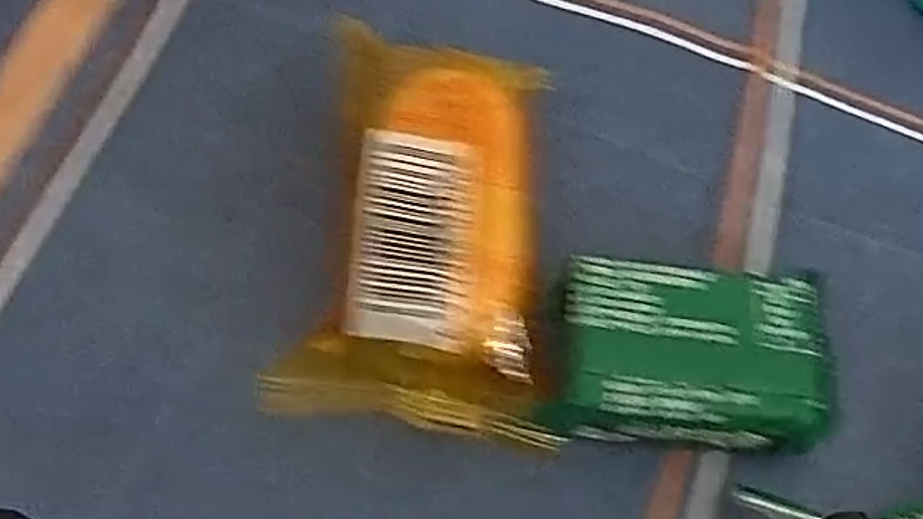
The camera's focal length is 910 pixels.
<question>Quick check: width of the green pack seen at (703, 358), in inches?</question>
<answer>1.8</answer>
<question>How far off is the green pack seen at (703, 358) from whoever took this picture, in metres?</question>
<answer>0.216</answer>
